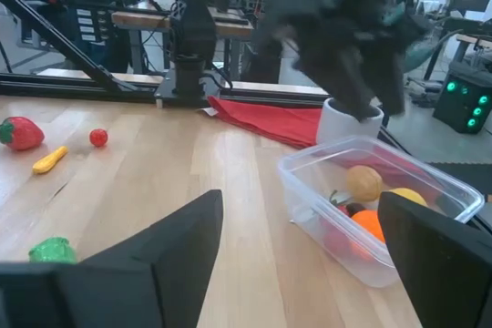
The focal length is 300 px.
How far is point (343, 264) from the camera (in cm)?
29.8
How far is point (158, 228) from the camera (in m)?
0.077
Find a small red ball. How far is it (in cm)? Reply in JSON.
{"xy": [99, 137], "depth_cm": 42.8}
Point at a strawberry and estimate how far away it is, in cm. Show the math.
Pixel: (20, 133)
Opposite edges: (20, 117), (20, 149)
Size in pixels = 149 - 117 = 32 px
Real size: about 4.4 cm
Distance = focal length * real size / size in pixels = 300 * 4.4 / 32 = 41.2 cm
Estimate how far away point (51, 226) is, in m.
0.297
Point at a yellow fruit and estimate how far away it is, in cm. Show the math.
Pixel: (362, 178)
Opposite edges: (346, 184), (382, 184)
Size in pixels = 382 - 346 = 36 px
Real size: about 4.3 cm
Distance = focal length * real size / size in pixels = 300 * 4.3 / 36 = 35.8 cm
